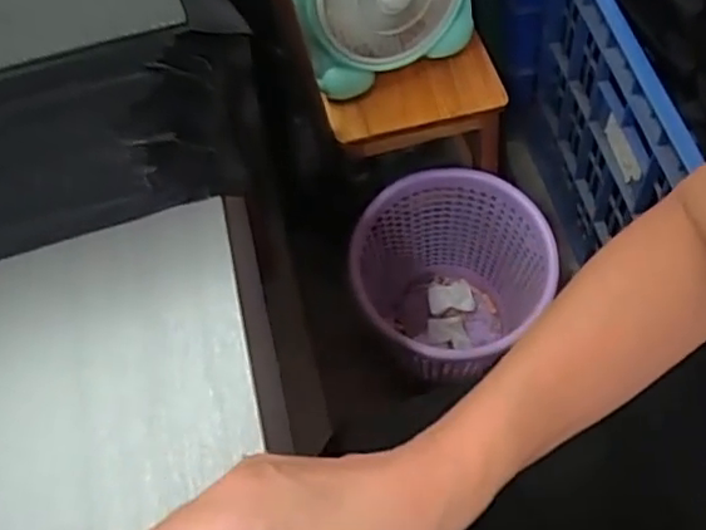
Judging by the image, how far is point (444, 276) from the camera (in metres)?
1.221

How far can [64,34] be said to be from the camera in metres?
0.431

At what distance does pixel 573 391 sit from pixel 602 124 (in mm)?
760

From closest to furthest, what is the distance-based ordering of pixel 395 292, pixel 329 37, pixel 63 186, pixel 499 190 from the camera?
pixel 63 186 < pixel 329 37 < pixel 499 190 < pixel 395 292

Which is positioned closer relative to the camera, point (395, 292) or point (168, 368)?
point (168, 368)

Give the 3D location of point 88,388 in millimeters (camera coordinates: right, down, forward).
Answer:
(-147, 70, 442)

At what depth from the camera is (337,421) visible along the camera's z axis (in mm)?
1048

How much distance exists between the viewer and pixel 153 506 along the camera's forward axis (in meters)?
0.402

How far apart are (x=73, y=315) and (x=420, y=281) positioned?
0.806 meters

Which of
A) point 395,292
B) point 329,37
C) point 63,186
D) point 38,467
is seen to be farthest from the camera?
point 395,292

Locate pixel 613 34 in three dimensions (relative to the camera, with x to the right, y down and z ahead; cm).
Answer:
(33.2, -29.3, 90.9)

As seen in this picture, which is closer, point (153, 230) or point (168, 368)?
point (168, 368)

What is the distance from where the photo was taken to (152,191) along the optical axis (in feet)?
1.612

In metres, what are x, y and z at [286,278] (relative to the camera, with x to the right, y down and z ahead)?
(-0.088, 0.018, 1.043)

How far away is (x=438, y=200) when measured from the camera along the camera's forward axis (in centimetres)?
105.6

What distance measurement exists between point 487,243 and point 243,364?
75.8 centimetres

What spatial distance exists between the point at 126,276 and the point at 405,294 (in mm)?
796

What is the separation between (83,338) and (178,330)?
55 millimetres

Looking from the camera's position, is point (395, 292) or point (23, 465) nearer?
point (23, 465)

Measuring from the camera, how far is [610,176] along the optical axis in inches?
40.54

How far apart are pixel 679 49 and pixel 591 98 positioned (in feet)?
0.601

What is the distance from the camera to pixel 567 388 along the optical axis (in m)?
0.335

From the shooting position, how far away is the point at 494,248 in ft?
3.726
